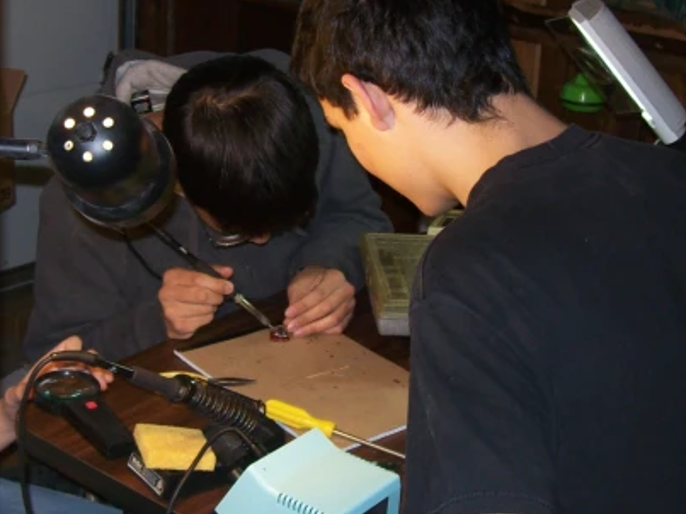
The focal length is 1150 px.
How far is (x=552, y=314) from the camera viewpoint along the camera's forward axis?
95 centimetres

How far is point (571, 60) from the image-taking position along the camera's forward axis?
300 centimetres

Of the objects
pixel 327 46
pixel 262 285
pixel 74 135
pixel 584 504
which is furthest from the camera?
pixel 262 285

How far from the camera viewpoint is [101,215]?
3.00ft

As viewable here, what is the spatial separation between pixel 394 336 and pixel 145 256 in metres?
0.44

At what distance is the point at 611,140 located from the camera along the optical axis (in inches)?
42.6

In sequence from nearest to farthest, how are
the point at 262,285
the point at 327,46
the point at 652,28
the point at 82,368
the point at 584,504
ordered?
the point at 584,504 → the point at 327,46 → the point at 82,368 → the point at 262,285 → the point at 652,28

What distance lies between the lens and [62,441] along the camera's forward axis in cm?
139

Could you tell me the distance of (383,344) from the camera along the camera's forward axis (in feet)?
5.57

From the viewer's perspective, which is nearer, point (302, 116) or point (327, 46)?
point (327, 46)

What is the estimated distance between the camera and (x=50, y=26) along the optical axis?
3.55m

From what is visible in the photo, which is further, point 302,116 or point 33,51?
point 33,51

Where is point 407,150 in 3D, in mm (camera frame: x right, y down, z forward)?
(66, -109, 1183)

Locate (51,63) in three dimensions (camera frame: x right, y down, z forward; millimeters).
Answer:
(-921, -612, 3581)

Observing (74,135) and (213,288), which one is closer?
(74,135)

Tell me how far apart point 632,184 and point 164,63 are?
1232 millimetres

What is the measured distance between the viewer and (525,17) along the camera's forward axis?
9.92ft

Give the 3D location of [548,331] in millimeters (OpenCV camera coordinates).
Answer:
(167, 60, 950)

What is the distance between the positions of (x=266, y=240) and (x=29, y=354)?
1.41 ft

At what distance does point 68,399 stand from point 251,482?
339mm

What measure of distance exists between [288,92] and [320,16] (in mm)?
485

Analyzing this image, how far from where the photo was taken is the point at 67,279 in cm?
183

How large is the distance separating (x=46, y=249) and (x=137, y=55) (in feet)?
1.69
